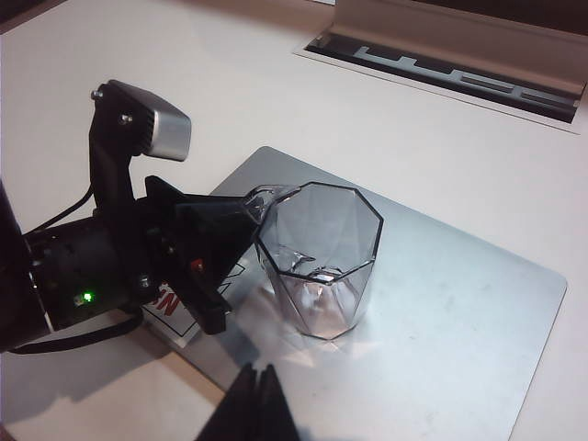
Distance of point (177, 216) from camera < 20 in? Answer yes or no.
Yes
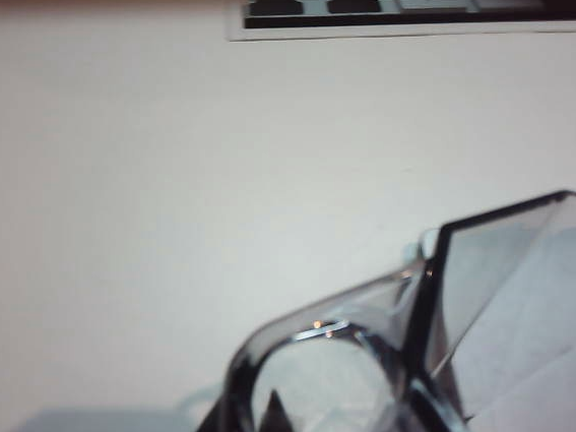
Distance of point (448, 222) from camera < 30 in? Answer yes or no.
Yes
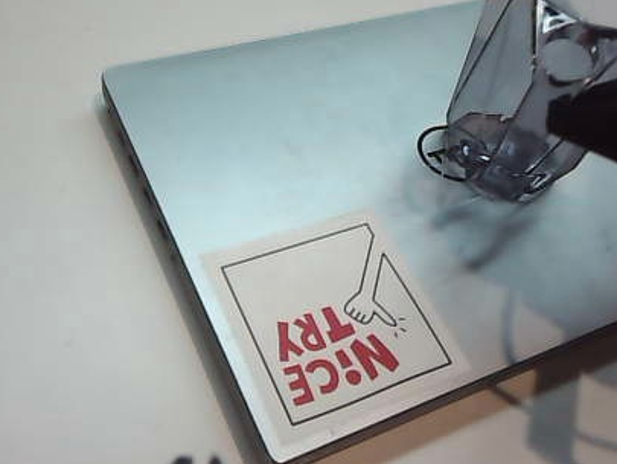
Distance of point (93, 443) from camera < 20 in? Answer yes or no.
Yes
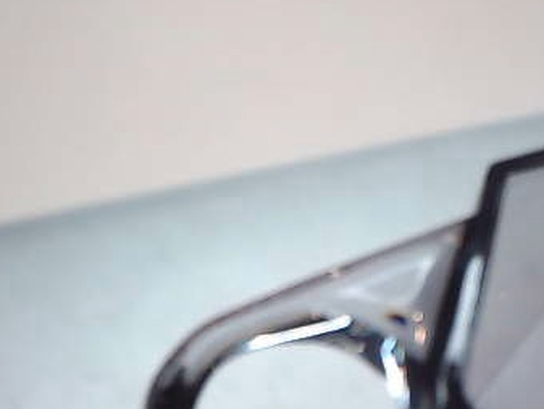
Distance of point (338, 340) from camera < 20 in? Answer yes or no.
Yes
